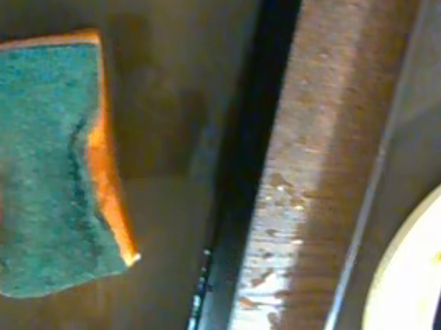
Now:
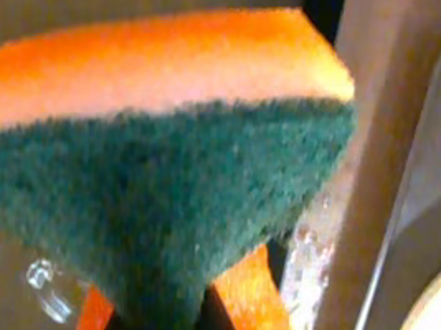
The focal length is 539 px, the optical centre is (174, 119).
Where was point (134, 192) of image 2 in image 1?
moved
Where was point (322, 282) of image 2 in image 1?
[299, 240]
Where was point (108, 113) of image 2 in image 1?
moved
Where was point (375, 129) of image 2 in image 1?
[360, 57]
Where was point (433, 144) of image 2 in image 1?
[424, 78]
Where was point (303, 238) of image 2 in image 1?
[276, 184]
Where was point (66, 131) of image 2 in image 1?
moved
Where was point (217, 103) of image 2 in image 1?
moved
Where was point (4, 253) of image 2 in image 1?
out of view
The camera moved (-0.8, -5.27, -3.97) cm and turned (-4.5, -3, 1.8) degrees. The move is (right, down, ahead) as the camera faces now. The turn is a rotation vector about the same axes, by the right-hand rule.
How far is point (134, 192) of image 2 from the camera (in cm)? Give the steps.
Same point in image 1: it moved, so can't triangulate
Estimated depth ≈ 7.3 cm
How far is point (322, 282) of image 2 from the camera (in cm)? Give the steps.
Same point in image 1: (299, 240)
Lens distortion: small
With the camera's turn undone = (299, 240) rotated by (4.5, 3, -1.8) degrees = (330, 193)
Parallax in y = 193 − 282 = -89 px
Pixels from centre = 193 − 119 = 74 px
Depth = (focal length × move down − pixels from centre × move ahead) / parallax = (539 × (-5.27) − 74 × (-3.97)) / (-89) = (-2840.53 − (-293.78)) / (-89) = -2546.75 / (-89) = 28.6 cm
